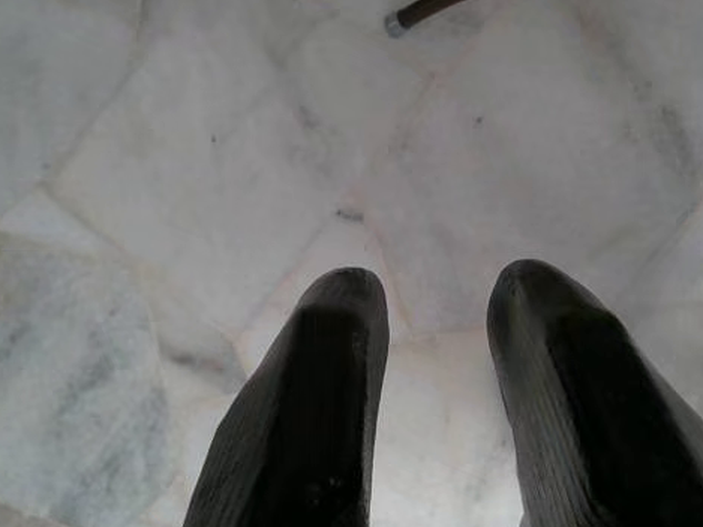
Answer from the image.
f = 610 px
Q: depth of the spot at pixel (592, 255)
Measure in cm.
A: 64.9
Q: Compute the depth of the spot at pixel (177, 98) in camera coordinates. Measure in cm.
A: 77.1
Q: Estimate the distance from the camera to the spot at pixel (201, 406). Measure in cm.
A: 74.0
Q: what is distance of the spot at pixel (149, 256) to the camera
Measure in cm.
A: 76.3
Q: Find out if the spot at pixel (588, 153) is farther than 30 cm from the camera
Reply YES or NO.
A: YES
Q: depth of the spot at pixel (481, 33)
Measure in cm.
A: 68.7
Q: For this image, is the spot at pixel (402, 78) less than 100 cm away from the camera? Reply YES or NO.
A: YES
